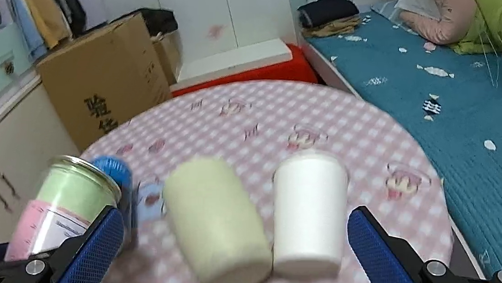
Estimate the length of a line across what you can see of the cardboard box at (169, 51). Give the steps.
Real size ≈ 24.0 cm
Edges: (164, 34), (177, 76)
Apparent size = √((177 - 164)² + (76 - 34)²) = 44 px
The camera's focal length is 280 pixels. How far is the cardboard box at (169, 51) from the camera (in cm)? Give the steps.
Depth = focal length × real size / apparent size = 280 × 24.0 / 44 = 152.7 cm
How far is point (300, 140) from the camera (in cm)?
36.0
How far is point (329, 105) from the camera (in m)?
0.41
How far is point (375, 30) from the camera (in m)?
1.34
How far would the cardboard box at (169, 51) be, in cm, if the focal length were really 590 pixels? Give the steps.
Depth = focal length × real size / apparent size = 590 × 24.0 / 44 = 321.8 cm
